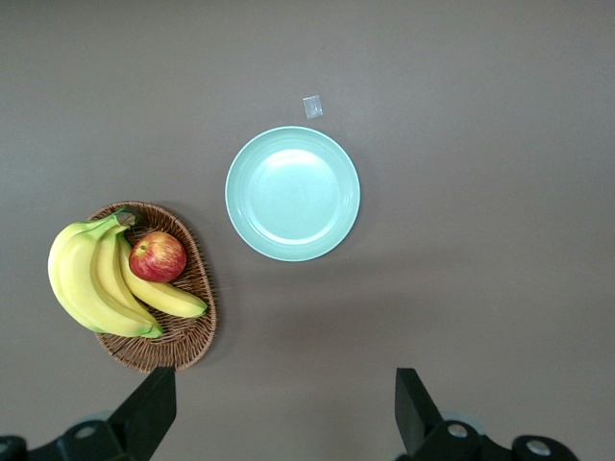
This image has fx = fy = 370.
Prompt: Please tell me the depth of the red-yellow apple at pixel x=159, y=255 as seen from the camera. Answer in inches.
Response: 20 inches.

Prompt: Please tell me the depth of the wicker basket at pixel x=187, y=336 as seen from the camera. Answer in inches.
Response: 24 inches.

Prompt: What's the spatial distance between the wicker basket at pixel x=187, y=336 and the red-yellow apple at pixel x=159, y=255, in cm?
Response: 16 centimetres.

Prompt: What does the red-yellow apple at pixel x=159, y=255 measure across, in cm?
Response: 8 centimetres.

